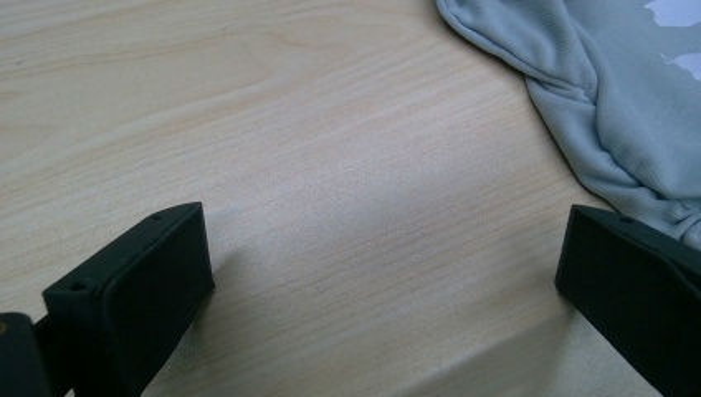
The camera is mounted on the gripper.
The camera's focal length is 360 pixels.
Between point column 141, row 33 and point column 627, row 282, the more distant from the lens is point column 141, row 33.
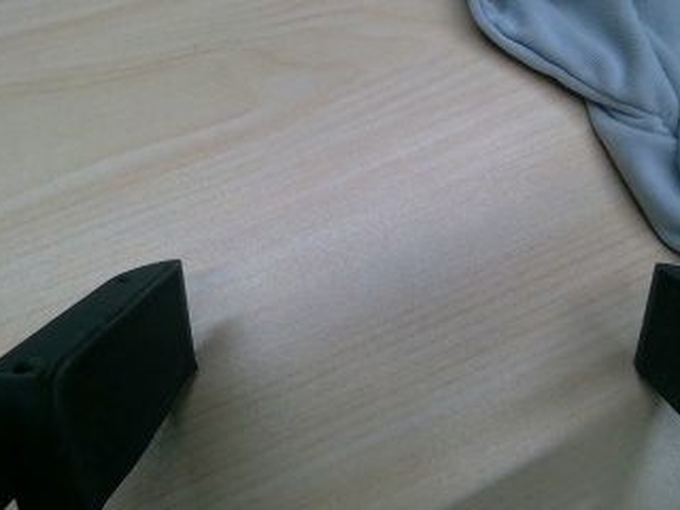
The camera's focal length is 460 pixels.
Between point column 192, row 398 and point column 349, row 88, the more distant from the lens is point column 349, row 88.
